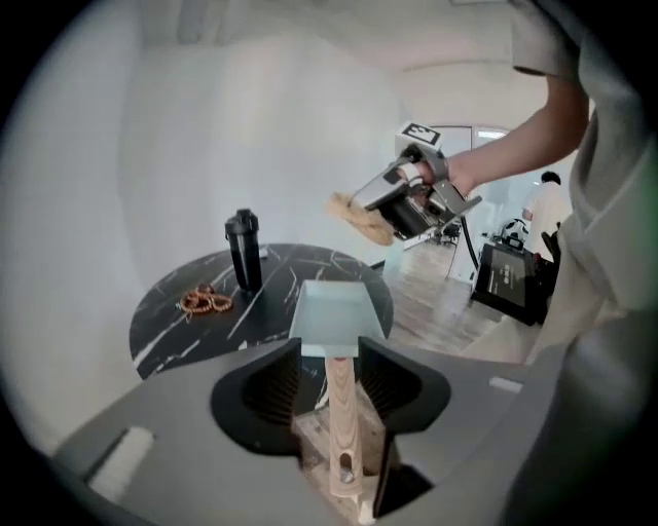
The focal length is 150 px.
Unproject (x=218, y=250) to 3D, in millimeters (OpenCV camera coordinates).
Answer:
(-639, -72, 788)

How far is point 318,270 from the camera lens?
0.541 metres

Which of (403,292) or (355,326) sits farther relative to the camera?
(403,292)

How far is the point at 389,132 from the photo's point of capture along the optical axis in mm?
1388

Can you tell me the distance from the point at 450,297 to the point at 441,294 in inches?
4.29

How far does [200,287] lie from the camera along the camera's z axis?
37.2cm

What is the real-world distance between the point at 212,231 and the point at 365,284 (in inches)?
33.25

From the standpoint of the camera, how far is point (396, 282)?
1.727 meters

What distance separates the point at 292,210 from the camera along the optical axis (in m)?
1.019

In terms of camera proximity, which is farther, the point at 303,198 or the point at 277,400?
the point at 303,198

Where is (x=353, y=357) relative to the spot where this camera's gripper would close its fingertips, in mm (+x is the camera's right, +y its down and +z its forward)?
(28, 86, 96)

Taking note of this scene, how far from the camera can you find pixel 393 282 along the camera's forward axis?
1726 millimetres

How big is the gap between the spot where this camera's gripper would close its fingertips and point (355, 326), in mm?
218

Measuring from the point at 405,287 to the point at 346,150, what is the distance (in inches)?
58.84

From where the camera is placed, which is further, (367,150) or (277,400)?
(367,150)

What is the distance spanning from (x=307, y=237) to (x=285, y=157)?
0.584 m

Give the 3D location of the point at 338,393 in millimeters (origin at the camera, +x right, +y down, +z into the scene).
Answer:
(11, 152, 147)

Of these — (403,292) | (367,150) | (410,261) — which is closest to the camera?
(367,150)

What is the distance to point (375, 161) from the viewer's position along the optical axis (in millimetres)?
1400

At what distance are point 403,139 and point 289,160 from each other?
93.5 centimetres

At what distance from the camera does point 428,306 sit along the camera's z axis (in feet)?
4.288

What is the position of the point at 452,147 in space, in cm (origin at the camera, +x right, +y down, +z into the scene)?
(199.4, -185.8, 174.8)

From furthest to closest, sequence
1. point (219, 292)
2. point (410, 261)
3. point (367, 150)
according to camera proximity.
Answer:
point (410, 261) > point (367, 150) > point (219, 292)

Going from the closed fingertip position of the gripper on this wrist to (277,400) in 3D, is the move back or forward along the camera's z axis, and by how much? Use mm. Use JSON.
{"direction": "back", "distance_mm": 36}

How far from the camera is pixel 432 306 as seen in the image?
4.294 feet

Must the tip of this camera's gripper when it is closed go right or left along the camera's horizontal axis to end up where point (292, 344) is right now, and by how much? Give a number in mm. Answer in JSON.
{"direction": "left", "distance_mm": 33}

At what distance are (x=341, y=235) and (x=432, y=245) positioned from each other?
2.808 meters
